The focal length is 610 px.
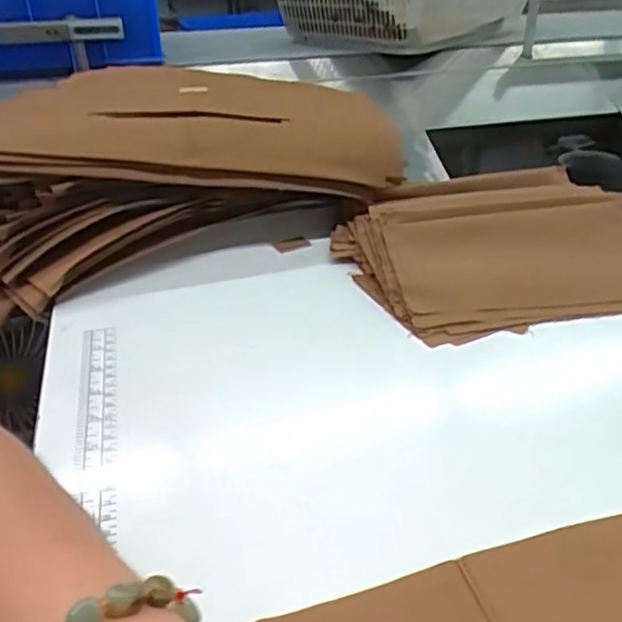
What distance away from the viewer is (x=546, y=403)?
46.4 centimetres

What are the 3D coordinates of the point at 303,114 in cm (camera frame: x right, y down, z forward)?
(-0.7, -18.8, 58.9)

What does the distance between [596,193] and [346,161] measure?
219 millimetres

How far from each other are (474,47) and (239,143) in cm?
64.6

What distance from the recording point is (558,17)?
1076mm

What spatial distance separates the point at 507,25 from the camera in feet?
3.590

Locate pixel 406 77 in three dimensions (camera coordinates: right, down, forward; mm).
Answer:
(150, -365, 964)

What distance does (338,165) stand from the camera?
0.570 metres

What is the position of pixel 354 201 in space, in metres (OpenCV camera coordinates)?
(0.041, -0.103, 0.582)

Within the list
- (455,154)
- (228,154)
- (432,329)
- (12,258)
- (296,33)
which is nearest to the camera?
(432,329)

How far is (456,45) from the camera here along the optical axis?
100.6 cm

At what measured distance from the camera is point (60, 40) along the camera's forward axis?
32.10 inches

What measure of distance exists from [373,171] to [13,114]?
1.696ft

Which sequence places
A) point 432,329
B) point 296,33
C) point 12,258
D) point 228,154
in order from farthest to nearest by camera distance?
point 296,33 → point 228,154 → point 12,258 → point 432,329

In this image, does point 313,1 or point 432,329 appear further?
point 313,1

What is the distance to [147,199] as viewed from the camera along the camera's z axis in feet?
1.714

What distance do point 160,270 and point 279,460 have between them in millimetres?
186

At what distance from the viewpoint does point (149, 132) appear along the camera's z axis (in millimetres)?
533

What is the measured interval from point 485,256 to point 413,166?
0.396m

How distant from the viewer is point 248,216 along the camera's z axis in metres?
0.565

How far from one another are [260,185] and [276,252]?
0.060 meters

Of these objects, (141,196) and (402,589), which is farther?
(141,196)

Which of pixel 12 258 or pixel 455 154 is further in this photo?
pixel 455 154
